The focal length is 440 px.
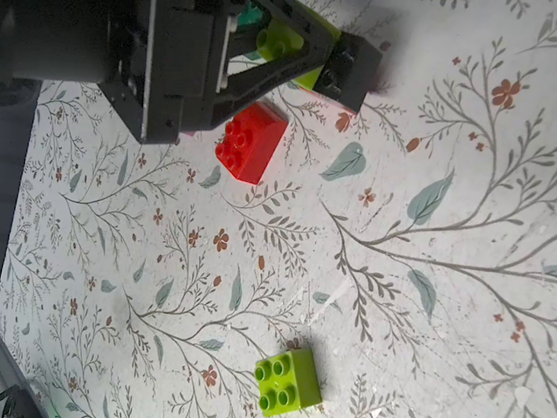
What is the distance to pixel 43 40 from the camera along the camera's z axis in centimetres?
17.2

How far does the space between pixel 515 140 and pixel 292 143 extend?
0.481 feet

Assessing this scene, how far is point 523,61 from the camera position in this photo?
0.204 m

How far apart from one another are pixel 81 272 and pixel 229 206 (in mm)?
248

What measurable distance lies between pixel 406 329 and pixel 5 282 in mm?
636

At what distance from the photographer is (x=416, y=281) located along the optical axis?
8.81 inches

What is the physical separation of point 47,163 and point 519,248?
1.927 feet

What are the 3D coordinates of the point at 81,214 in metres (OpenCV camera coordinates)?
(-0.216, 0.009, 0.521)

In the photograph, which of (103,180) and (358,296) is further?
(103,180)

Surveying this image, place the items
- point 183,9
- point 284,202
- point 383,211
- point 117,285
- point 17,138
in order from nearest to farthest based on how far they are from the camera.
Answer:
point 183,9 < point 383,211 < point 284,202 < point 117,285 < point 17,138

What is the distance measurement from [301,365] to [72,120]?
449 millimetres

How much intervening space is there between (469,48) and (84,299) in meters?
0.439

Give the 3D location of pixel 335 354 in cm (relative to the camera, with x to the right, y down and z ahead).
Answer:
(3.5, 8.2, 25.3)

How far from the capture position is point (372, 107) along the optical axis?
26.2 cm

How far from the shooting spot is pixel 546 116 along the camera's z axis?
0.192 m

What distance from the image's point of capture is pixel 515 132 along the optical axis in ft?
0.658

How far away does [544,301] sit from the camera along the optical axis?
17.9 cm

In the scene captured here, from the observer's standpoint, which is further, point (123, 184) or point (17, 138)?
point (17, 138)

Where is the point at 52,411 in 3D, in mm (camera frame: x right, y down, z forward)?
(-253, 216, 509)

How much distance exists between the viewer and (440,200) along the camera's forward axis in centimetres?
22.2

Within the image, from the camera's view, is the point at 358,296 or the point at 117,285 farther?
the point at 117,285

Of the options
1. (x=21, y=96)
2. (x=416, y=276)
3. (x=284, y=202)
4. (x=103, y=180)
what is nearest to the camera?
(x=21, y=96)

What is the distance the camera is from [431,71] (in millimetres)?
238
